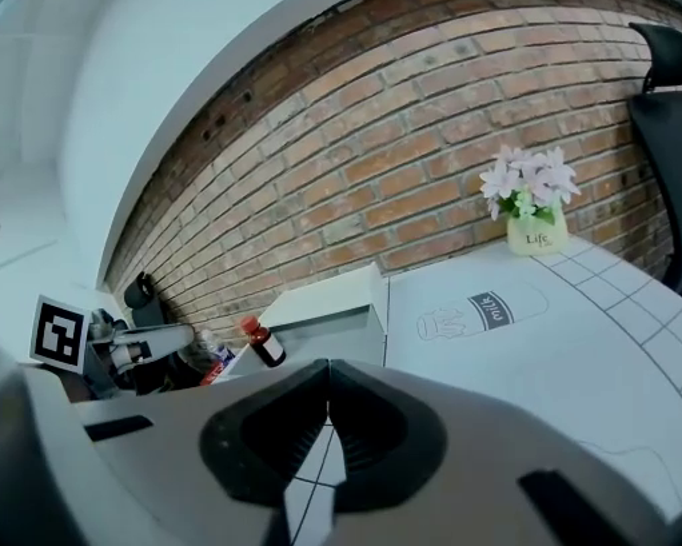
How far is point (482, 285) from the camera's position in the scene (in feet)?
1.062

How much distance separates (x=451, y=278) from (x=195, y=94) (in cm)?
78.9

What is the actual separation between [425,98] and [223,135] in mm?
569

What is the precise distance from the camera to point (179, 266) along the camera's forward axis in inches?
30.74

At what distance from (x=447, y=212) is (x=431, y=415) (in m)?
0.474

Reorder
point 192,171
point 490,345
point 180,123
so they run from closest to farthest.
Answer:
point 490,345
point 180,123
point 192,171

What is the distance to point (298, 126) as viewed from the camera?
0.432 metres

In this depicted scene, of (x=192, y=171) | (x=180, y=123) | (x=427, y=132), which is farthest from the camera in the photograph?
(x=192, y=171)

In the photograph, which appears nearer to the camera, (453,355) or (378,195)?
(453,355)

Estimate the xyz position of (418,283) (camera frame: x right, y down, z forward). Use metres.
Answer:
(0.171, 0.024, 0.434)

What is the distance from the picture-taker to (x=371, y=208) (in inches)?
18.79

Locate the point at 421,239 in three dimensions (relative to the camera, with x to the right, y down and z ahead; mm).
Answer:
(197, -81, 476)

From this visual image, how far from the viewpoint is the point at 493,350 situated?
0.209 meters

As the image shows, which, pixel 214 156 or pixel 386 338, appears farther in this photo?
pixel 214 156

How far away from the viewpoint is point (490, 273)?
0.339 metres

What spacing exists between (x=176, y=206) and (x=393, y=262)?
0.842 metres

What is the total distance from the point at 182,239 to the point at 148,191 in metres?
0.321

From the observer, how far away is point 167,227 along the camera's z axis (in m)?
0.709

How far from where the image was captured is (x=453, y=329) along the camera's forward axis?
10.76 inches

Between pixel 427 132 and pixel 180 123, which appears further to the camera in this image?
pixel 180 123

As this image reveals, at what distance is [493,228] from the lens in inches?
16.47

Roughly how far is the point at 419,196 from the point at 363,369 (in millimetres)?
442

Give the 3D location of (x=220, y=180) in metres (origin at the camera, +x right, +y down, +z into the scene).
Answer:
(-0.385, -0.297, 0.549)
